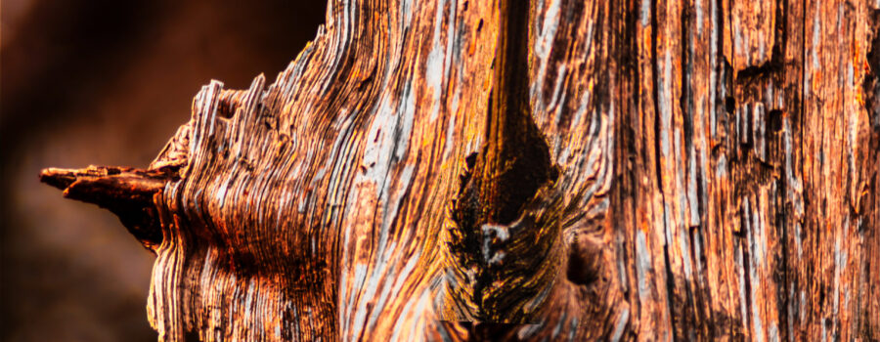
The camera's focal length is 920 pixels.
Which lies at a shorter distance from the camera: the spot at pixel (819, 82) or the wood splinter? spot at pixel (819, 82)
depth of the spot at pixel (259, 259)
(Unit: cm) 33
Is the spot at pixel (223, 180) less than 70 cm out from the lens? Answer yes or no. Yes.
